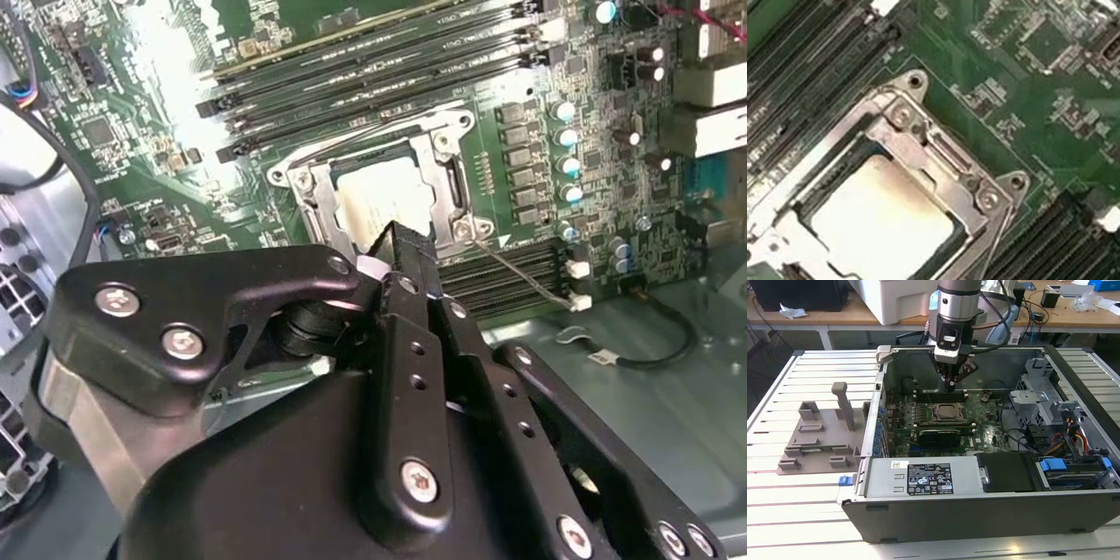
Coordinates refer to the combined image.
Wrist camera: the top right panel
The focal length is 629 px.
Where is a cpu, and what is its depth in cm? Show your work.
Location: (874, 223)
Edge pixels: (837, 266), (922, 188)
Size in the image = √((922 - 837)² + (266 - 188)²) = 115 px
Actual size ≈ 4.4 cm
Depth = focal length · actual size / size in the image = 629 · 4.4 / 115 = 24.1 cm
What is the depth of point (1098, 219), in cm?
23.1
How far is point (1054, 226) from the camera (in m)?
0.242
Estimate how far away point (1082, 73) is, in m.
0.243
